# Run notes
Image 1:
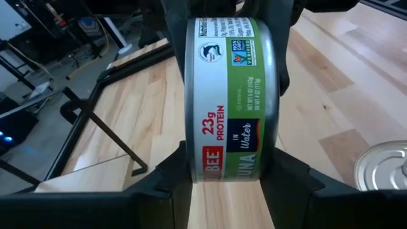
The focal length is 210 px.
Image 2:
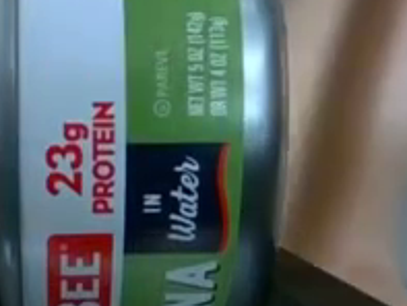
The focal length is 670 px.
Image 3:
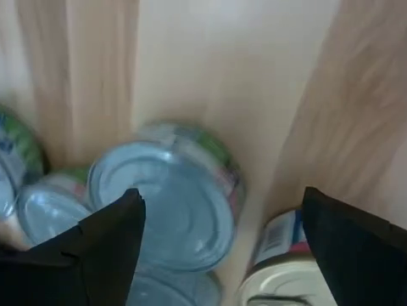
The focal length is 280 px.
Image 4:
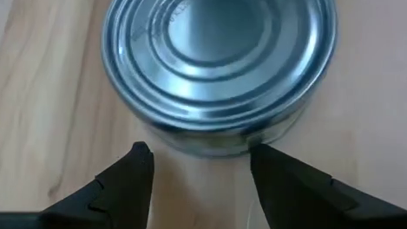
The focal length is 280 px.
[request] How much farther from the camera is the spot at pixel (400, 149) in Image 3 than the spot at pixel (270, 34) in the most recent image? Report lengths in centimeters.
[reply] 4.0 cm.
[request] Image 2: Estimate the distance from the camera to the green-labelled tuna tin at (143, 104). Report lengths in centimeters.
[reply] 7.3 cm.
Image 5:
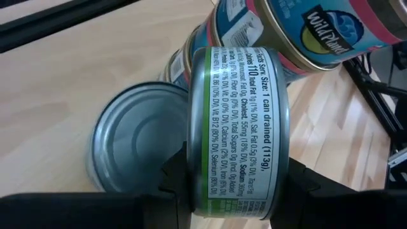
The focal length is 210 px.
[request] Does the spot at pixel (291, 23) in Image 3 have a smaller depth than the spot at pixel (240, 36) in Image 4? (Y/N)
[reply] N.
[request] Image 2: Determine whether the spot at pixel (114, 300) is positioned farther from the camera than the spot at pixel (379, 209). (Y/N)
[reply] N.
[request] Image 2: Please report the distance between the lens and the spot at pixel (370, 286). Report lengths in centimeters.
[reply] 28.1 cm.
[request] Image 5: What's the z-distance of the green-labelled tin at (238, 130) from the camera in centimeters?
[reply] 7.1 cm.
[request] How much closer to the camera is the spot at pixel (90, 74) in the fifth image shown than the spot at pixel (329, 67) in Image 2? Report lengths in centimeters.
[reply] 5.1 cm.
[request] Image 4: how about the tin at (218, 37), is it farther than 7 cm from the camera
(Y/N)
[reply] Y.
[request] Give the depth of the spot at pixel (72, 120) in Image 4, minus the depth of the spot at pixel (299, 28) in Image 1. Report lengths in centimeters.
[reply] -34.6 cm.
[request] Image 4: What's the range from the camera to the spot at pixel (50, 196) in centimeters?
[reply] 11.6 cm.
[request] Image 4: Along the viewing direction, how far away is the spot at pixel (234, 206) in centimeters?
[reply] 11.0 cm.
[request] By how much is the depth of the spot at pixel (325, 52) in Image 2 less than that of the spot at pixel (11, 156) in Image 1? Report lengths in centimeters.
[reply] 237.4 cm.
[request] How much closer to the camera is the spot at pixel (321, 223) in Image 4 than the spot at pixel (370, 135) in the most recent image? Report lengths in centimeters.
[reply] 54.9 cm.
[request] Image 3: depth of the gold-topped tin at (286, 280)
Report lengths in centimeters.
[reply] 13.2 cm.
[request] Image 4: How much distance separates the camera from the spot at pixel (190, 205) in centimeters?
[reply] 11.1 cm.
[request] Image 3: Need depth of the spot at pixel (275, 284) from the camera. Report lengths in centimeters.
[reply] 13.5 cm.
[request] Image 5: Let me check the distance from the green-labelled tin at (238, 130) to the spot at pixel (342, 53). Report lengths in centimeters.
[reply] 7.4 cm.
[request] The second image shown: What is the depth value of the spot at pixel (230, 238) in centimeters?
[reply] 7.9 cm.
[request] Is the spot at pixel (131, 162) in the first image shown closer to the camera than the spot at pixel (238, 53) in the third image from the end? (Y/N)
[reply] N.
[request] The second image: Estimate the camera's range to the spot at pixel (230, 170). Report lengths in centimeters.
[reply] 7.6 cm.
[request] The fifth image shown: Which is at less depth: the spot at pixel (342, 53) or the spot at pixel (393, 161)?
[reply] The spot at pixel (342, 53).
